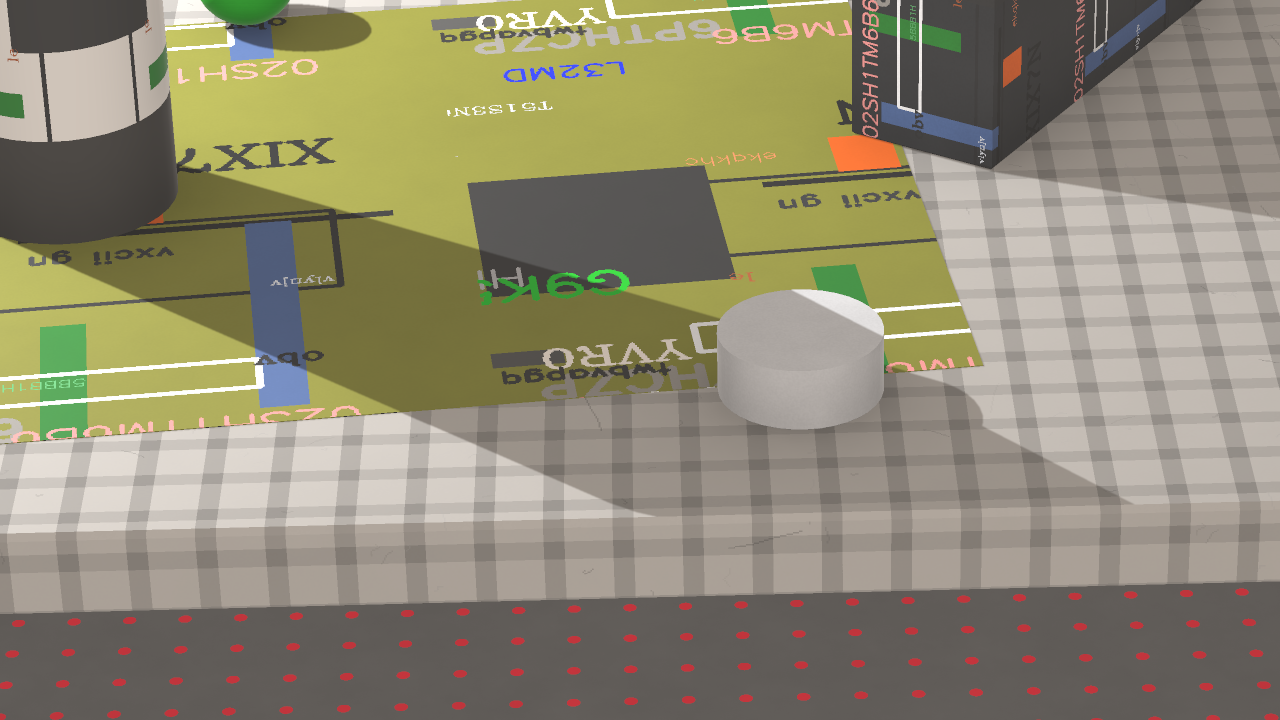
pixel <715, 687> distance from viewpoint (m) = 2.86
3D dist the cap at <800, 359> to pixel <715, 687> (m) = 1.45
depth gap pixel <1129, 73> vs the cap at <800, 359> (m) = 0.22
